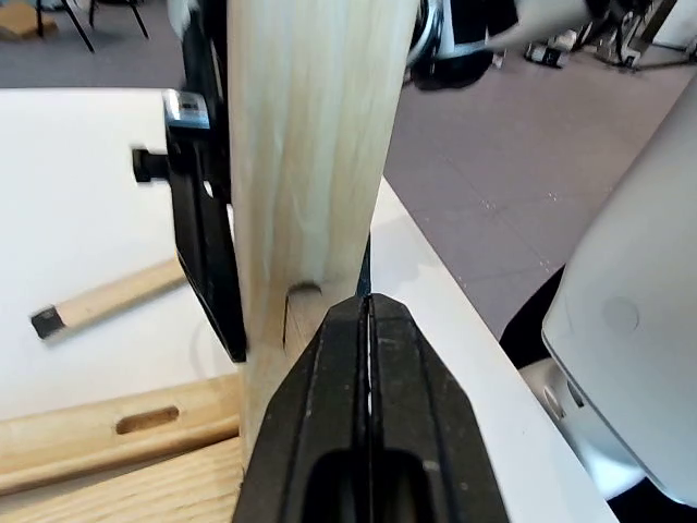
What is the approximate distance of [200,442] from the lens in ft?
0.573

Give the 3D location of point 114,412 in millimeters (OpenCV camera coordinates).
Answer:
(-125, 67, 170)

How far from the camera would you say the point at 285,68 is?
0.079 meters

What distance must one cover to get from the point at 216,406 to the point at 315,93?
16.8cm

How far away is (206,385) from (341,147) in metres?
0.160

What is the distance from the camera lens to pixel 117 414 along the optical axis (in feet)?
0.556

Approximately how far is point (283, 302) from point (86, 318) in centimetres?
19.3

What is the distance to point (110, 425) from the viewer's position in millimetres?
166

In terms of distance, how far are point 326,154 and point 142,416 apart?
17.0cm

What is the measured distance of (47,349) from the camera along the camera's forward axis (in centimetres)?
21.2

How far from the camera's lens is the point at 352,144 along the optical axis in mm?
92

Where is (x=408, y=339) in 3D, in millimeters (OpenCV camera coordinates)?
(11, 12, 70)

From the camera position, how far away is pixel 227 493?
15.8 centimetres

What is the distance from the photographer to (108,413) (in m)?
0.169

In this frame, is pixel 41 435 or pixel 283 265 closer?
pixel 283 265

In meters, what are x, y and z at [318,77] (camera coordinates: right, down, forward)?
(-0.010, -0.050, 0.081)

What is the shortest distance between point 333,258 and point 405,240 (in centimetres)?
27.3

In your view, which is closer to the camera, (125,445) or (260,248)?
(260,248)

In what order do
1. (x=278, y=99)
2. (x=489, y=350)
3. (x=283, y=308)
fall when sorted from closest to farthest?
1. (x=278, y=99)
2. (x=283, y=308)
3. (x=489, y=350)

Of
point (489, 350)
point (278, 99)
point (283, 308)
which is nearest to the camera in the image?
point (278, 99)

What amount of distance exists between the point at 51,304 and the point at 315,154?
0.242 meters

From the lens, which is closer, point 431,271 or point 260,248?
point 260,248

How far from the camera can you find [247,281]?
0.109 metres
